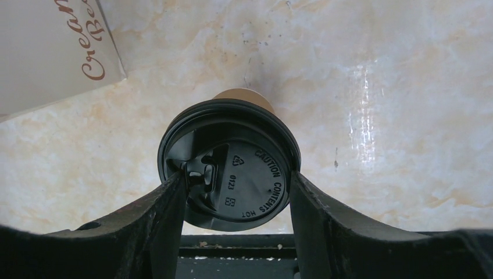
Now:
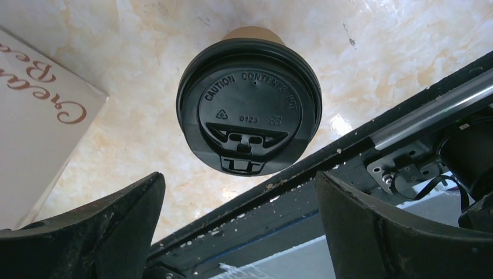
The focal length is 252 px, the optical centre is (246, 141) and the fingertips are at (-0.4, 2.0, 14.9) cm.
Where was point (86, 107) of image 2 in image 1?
[106, 74]
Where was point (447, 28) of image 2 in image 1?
[400, 195]
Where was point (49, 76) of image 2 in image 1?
[98, 35]
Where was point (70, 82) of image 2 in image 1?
[108, 50]
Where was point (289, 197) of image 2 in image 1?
[214, 265]
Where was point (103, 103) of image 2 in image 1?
[119, 80]
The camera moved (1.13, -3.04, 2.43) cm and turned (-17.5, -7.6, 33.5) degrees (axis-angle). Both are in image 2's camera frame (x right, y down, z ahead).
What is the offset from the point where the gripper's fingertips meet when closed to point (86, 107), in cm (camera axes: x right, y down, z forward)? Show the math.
Match in image 1: (106, 74)
Lens distortion: small
Without the rotation = (106, 74) rotated by (17.5, 7.6, -33.5) degrees = (102, 80)
Parallax in y = 80 - 107 = -27 px
Pixels from centre = 80 - 141 = -61 px
Depth = (focal length · move down - pixels from centre · move ahead) / parallax = (252 · (-3.04) - (-61) · 2.43) / (-27) = (-766.08 - (-148.23)) / (-27) = -617.85 / (-27) = 22.9 cm
Right of the camera ≈ -14.7 cm
Down from the camera ≈ -3.1 cm
Offset = (right, down, depth) - fingertips = (-14.7, -3.1, 22.9) - (-0.4, 2.0, 14.9) = (-14.3, -5.1, 8.0) cm
Between the fingers? no
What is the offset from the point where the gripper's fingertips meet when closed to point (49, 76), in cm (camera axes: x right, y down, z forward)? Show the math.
Match in image 1: (98, 35)
Lens distortion: small
Without the rotation = (98, 35) rotated by (17.5, 7.6, -33.5) degrees = (67, 51)
Parallax in y = 51 - 76 = -25 px
Pixels from centre = 51 - 141 = -90 px
Depth = (focal length · move down - pixels from centre · move ahead) / parallax = (252 · (-3.04) - (-90) · 2.43) / (-25) = (-766.08 - (-218.7)) / (-25) = -547.38 / (-25) = 21.9 cm
Right of the camera ≈ -17.4 cm
Down from the camera ≈ -5.7 cm
Offset = (right, down, depth) - fingertips = (-17.4, -5.7, 21.9) - (-0.4, 2.0, 14.9) = (-17.0, -7.7, 7.0) cm
Between the fingers? no
